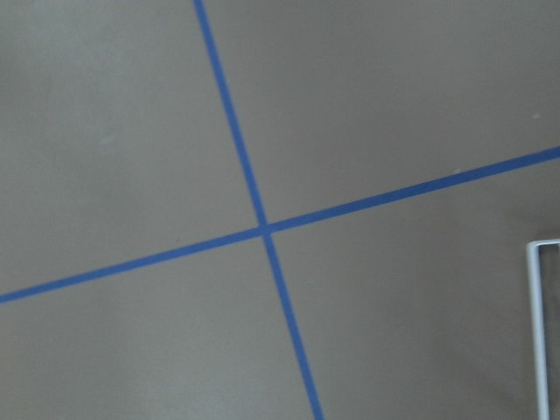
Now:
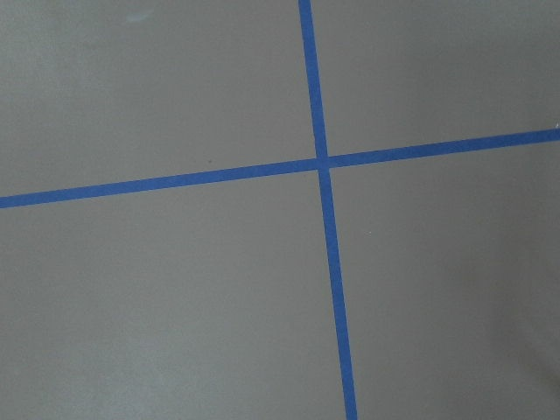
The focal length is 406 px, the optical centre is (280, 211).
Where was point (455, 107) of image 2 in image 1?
[365, 169]
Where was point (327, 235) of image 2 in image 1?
[278, 288]
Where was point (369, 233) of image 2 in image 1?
[312, 282]
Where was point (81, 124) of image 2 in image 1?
[80, 225]
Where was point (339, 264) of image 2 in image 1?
[291, 311]
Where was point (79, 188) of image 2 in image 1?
[85, 274]
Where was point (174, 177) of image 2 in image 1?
[153, 256]
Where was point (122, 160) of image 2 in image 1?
[112, 248]
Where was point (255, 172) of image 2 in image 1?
[213, 245]
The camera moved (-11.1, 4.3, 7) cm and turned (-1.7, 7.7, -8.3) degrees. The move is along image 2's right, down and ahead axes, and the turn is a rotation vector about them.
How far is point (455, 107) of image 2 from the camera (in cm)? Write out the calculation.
Match in image 1: (365, 169)
Lens distortion: small
Without the rotation = (365, 169) rotated by (1.7, -7.7, 8.3) degrees = (316, 166)
Parallax in x = 316 - 455 = -139 px
Pixels from centre = 316 - 280 = 36 px
Depth = (focal length * move right - pixels from centre * move ahead) / parallax = (406 * (-11.1) - 36 * 7) / (-139) = (-4506.6 - 252) / (-139) = -4758.6 / (-139) = 34.2 cm
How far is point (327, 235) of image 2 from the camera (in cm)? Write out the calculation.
Match in image 1: (278, 288)
Lens distortion: small
Without the rotation = (278, 288) rotated by (1.7, -7.7, 8.3) degrees = (213, 271)
Parallax in x = 213 - 327 = -114 px
Pixels from centre = 213 - 280 = -67 px
Depth = (focal length * move right - pixels from centre * move ahead) / parallax = (406 * (-11.1) - (-67) * 7) / (-114) = (-4506.6 - (-469)) / (-114) = -4037.6 / (-114) = 35.4 cm
